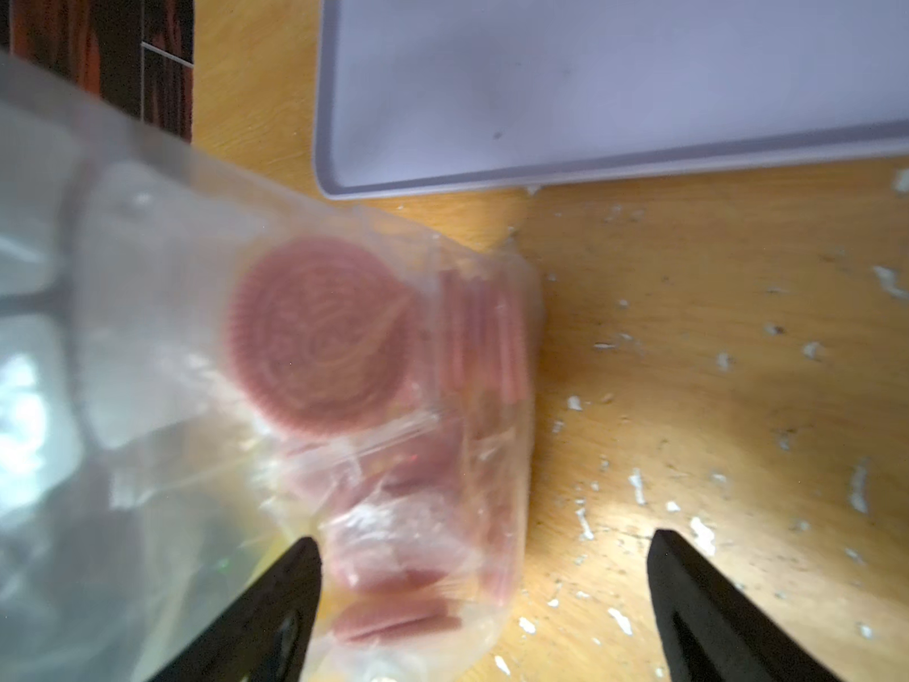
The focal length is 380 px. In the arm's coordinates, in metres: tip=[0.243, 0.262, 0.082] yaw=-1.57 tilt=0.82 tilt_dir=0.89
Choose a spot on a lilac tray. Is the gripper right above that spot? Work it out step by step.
Lilac tray: at (469, 93)
Spot straight below the gripper: (601, 475)
Offset right in the picture ≈ -0.066 m
Offset up in the picture ≈ 0.167 m
Picture right, in the arm's axes = (cos(yaw), sin(yaw)) = (cos(-1.57), sin(-1.57)) = (0.001, -1.000)
Picture up, in the arm's axes = (-sin(yaw), cos(yaw)) = (1.000, 0.001)
Move = offset right × picture right + offset up × picture up = -0.066 × (0.001, -1.000) + 0.167 × (1.000, 0.001) = (0.167, 0.066) m
New position = tip + move = (0.243, 0.262) + (0.167, 0.066) = (0.410, 0.328) m
Length of the move = √(0.167² + 0.066²) = 0.180 m
Lined up (within 0.02 m)? 0.180 ≥ 0.02, so no
